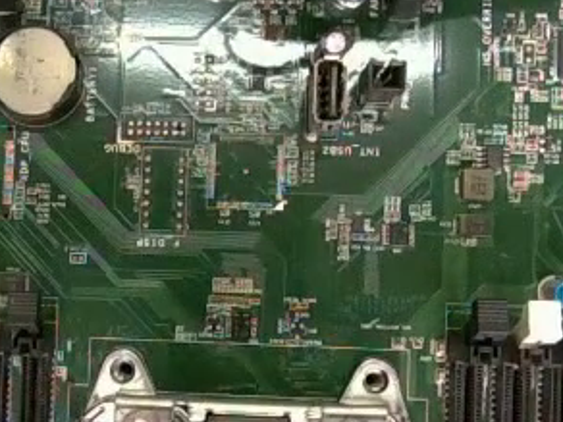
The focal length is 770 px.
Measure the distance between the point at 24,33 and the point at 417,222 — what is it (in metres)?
0.10

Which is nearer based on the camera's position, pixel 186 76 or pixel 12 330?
pixel 12 330

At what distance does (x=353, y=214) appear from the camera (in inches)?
6.93

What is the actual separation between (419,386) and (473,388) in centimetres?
1.1

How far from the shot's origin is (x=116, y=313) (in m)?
0.17

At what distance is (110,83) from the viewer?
0.574 ft

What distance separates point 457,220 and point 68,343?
0.09 metres

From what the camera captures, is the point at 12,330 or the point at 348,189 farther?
the point at 348,189

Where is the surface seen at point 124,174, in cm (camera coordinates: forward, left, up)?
(17.3, 3.6, 0.8)

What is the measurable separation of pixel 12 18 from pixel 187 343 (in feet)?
0.28

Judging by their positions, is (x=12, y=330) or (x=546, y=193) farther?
(x=546, y=193)

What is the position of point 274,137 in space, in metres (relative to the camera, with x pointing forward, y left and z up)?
(0.177, 0.002, 0.016)

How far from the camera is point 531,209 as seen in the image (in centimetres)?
18.0

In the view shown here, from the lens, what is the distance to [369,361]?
170 millimetres

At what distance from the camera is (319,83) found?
167 millimetres

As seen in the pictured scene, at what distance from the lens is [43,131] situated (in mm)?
172

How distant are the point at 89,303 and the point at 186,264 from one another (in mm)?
24

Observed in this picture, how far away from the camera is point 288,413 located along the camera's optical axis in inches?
6.44

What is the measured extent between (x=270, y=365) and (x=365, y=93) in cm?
6.4

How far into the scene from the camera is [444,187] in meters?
0.18

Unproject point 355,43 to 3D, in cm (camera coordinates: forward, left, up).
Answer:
(18.0, -1.6, 3.8)
